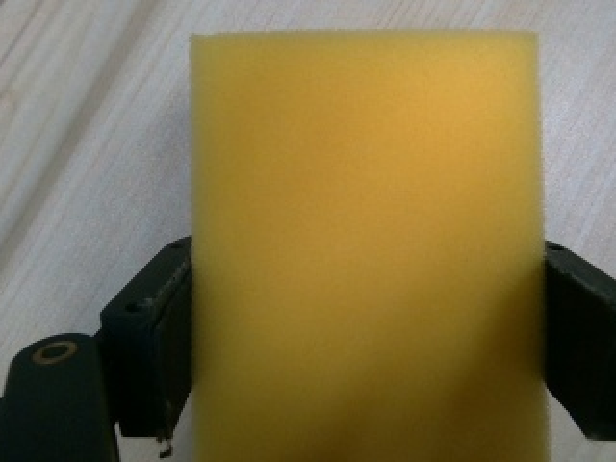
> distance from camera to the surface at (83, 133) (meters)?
0.114
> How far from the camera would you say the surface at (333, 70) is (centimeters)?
6.8
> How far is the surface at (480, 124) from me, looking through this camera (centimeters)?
7.0
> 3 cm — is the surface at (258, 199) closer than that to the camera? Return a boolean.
False
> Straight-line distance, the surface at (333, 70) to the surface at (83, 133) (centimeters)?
7.9
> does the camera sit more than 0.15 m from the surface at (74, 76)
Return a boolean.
False
